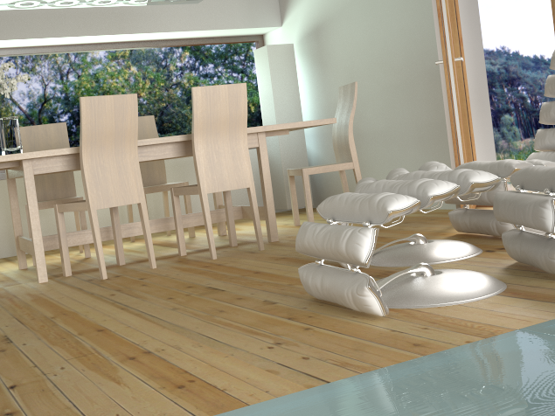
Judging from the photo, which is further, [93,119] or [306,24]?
[306,24]

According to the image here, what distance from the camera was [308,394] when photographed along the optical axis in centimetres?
186

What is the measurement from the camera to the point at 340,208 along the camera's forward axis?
9.32 feet

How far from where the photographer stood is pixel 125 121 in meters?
4.37

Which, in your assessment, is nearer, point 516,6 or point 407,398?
point 407,398

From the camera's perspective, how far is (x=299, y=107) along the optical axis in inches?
280

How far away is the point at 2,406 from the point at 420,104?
4438mm

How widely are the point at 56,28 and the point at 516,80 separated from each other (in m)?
15.5

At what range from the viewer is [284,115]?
704cm

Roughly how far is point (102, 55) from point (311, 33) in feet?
6.39

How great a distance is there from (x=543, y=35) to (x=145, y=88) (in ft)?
49.8

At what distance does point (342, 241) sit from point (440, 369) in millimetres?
728

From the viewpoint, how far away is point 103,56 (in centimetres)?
711

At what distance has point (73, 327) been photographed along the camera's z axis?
302cm

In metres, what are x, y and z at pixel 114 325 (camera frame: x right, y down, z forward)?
(-0.63, 0.45, 2.96)

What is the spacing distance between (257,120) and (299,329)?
5.49 metres

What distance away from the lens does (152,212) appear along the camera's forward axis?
6897 millimetres

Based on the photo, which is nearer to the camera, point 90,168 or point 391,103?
point 90,168

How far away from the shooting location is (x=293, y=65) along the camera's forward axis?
23.3ft

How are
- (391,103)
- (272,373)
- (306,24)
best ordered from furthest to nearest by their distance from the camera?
(306,24) → (391,103) → (272,373)

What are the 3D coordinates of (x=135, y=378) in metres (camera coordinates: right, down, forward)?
(-0.40, 0.48, 2.17)

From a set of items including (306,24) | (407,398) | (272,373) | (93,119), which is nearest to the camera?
(407,398)

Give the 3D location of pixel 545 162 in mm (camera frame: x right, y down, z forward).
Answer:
(1331, -230, 3919)
